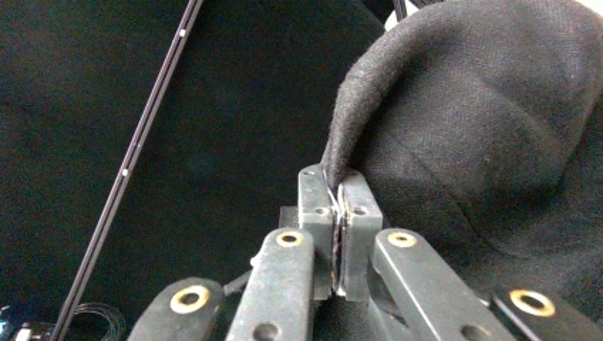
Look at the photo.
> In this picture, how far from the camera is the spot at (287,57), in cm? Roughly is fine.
125
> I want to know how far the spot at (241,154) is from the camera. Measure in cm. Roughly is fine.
126
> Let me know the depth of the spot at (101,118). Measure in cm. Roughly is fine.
103
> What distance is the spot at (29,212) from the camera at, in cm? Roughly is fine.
101
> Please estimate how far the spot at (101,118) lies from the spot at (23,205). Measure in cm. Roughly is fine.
38
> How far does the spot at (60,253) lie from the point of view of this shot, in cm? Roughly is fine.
108
